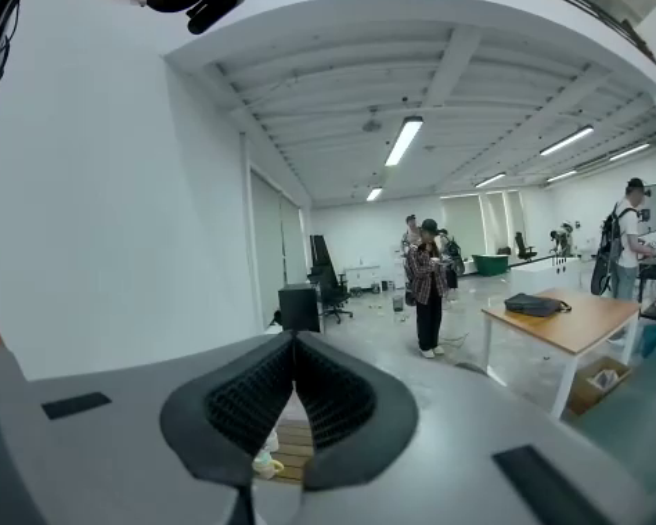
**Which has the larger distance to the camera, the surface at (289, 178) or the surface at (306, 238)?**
the surface at (306, 238)

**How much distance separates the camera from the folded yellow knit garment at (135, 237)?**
not in the image

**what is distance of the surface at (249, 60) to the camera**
3 feet

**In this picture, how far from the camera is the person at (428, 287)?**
8 feet

